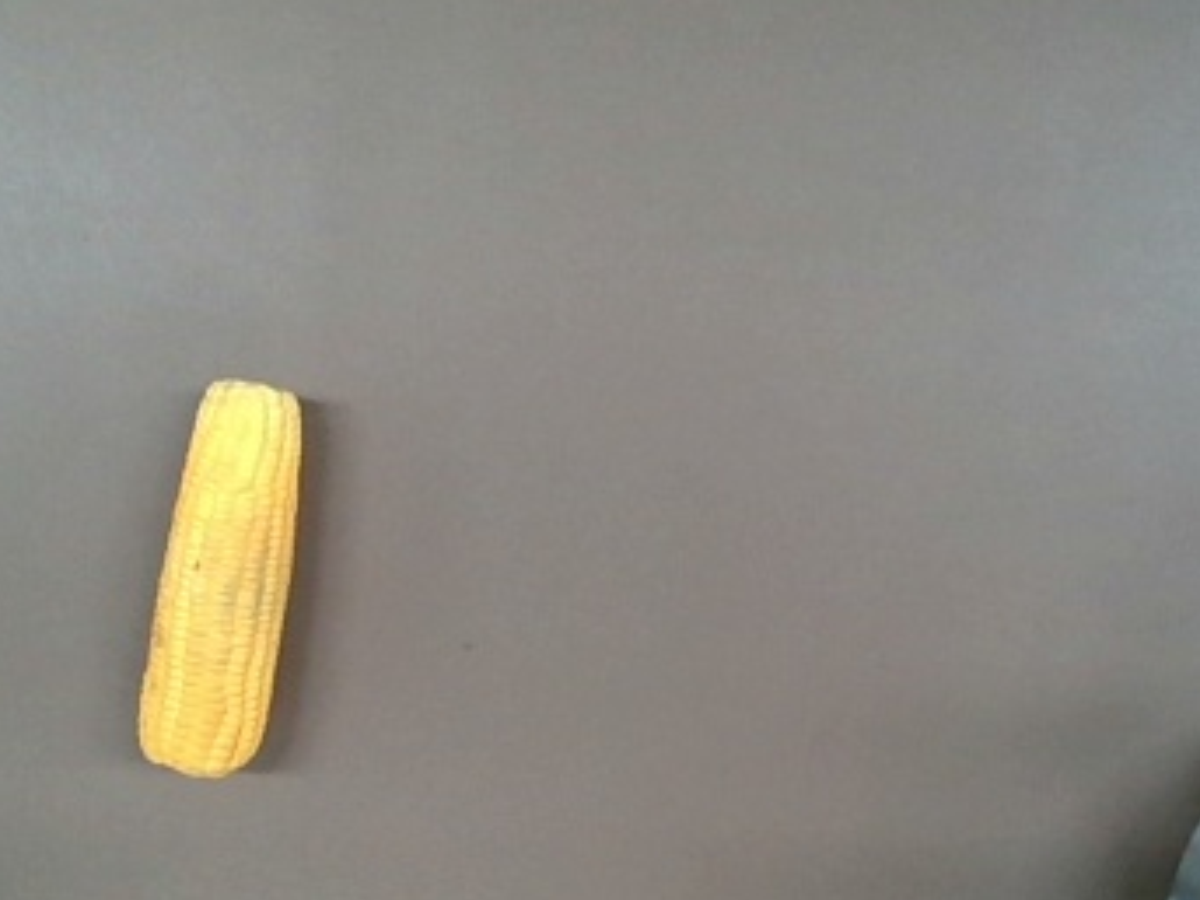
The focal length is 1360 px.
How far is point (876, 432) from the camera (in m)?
0.548
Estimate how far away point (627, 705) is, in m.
0.564
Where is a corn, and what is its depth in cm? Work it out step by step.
Position in the image: (225, 576)
Edge pixels: (192, 771), (258, 385)
Apparent span = √((258 - 192)² + (771 - 385)²) = 392 px
Actual span ≈ 15.0 cm
Depth = focal length · actual span / apparent span = 1360 · 15.0 / 392 = 52.0 cm
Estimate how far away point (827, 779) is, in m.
0.569
